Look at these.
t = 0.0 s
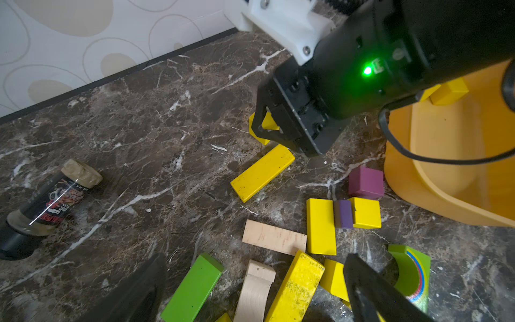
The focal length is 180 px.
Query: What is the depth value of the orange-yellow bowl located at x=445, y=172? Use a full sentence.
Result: The z-distance from the camera to the orange-yellow bowl located at x=445, y=172 is 10.3 inches.
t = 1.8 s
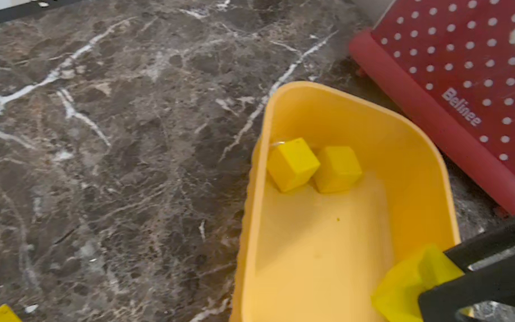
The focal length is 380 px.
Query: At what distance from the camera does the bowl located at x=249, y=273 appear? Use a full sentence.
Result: The photo places the bowl located at x=249, y=273 at a depth of 8.9 inches.
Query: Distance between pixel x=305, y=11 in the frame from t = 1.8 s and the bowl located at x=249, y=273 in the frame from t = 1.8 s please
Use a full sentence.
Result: The Euclidean distance from pixel x=305, y=11 in the frame from t = 1.8 s to the bowl located at x=249, y=273 in the frame from t = 1.8 s measures 15.6 inches.
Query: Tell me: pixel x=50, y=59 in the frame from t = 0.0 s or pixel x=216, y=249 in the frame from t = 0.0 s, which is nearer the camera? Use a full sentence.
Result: Between pixel x=50, y=59 in the frame from t = 0.0 s and pixel x=216, y=249 in the frame from t = 0.0 s, the one more in the foreground is pixel x=216, y=249 in the frame from t = 0.0 s.
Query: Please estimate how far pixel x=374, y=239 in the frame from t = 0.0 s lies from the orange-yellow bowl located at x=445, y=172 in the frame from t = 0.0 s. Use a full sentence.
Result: Pixel x=374, y=239 in the frame from t = 0.0 s and the orange-yellow bowl located at x=445, y=172 in the frame from t = 0.0 s are 5.9 inches apart.
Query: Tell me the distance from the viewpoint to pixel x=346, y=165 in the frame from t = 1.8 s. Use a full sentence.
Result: The estimated depth of pixel x=346, y=165 in the frame from t = 1.8 s from the camera is 14.0 inches.
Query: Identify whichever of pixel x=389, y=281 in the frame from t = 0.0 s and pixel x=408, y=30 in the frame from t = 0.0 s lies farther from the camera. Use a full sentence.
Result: When pixel x=389, y=281 in the frame from t = 0.0 s and pixel x=408, y=30 in the frame from t = 0.0 s are compared by camera distance, the farther is pixel x=389, y=281 in the frame from t = 0.0 s.
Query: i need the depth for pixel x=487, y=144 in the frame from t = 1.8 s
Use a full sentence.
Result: Pixel x=487, y=144 in the frame from t = 1.8 s is at a depth of 16.6 inches.
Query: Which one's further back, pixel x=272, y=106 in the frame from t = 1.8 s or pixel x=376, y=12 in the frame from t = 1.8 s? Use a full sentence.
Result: Of the pair pixel x=272, y=106 in the frame from t = 1.8 s and pixel x=376, y=12 in the frame from t = 1.8 s, the one farther out is pixel x=376, y=12 in the frame from t = 1.8 s.
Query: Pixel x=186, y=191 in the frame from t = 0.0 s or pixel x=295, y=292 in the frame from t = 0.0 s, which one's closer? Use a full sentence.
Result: In the comparison between pixel x=295, y=292 in the frame from t = 0.0 s and pixel x=186, y=191 in the frame from t = 0.0 s, the closer to the camera is pixel x=295, y=292 in the frame from t = 0.0 s.
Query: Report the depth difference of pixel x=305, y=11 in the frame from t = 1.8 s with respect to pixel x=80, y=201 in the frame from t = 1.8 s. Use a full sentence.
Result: Depth-wise, pixel x=305, y=11 in the frame from t = 1.8 s exceeds pixel x=80, y=201 in the frame from t = 1.8 s by 10.1 inches.
